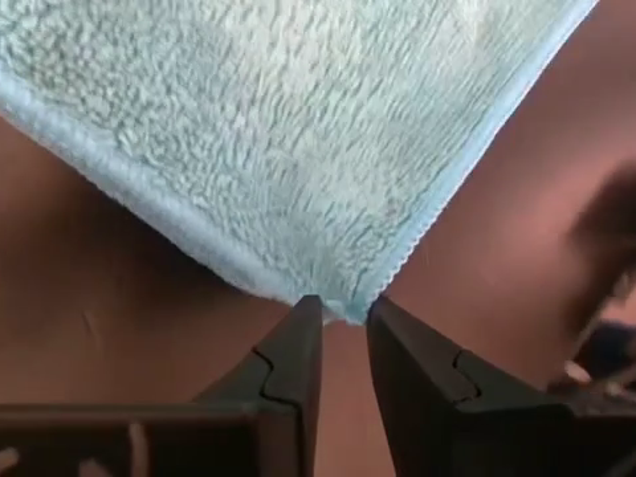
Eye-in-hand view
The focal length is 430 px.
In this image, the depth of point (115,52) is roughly 9 cm.
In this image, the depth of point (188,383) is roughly 12 cm.
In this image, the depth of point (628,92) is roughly 16 cm.
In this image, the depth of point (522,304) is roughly 17 cm.
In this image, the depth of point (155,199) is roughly 10 cm.
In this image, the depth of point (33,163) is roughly 10 cm.
